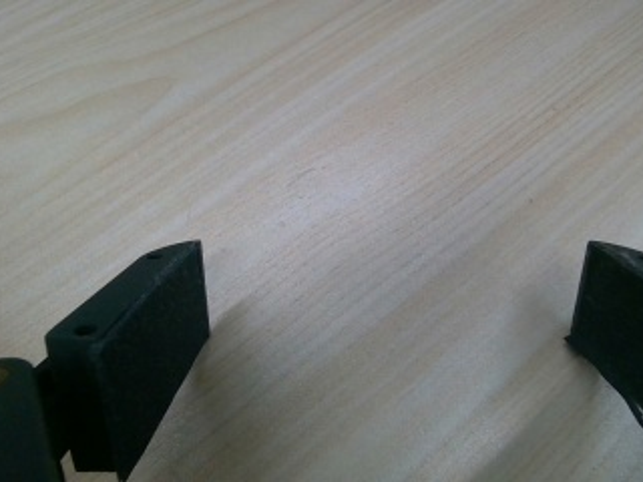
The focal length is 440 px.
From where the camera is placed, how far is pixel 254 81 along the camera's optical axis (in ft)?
0.470

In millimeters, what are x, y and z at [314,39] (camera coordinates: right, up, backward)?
(-2, 69, -150)

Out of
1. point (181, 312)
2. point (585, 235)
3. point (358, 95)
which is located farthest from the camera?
point (358, 95)

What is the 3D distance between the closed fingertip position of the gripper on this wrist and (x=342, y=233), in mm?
15

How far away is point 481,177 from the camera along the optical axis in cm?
11.9

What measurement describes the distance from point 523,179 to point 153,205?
10.3cm

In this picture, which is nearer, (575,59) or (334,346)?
(334,346)

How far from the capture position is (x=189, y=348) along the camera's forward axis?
0.297ft

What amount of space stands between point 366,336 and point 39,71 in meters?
0.142

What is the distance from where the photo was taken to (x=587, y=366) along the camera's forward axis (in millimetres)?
94

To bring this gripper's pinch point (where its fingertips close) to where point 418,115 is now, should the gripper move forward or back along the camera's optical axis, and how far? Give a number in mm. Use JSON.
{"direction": "forward", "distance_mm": 19}

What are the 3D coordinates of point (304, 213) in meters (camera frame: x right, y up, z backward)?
(-0.004, 0.007, -0.118)

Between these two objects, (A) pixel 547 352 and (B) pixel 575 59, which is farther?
(B) pixel 575 59

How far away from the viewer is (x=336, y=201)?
119 millimetres

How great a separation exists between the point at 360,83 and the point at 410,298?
0.241ft

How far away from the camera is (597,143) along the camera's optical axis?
0.121 meters

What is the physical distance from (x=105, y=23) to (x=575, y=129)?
16.5cm

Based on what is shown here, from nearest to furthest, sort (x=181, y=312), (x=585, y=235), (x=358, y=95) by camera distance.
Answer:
(x=181, y=312), (x=585, y=235), (x=358, y=95)

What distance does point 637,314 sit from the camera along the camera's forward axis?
7.0 centimetres

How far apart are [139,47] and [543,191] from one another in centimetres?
14.1

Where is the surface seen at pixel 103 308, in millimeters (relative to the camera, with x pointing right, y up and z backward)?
(-33, -10, -68)

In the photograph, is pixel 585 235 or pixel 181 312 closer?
pixel 181 312

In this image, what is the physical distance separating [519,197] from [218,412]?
0.304 ft

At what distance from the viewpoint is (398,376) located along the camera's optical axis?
0.097 m

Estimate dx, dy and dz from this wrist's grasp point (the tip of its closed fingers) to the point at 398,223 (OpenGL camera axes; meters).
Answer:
(0.003, 0.012, -0.002)

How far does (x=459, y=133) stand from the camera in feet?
0.416

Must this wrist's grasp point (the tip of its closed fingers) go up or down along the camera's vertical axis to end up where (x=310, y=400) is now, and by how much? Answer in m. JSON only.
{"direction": "down", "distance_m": 0.028}
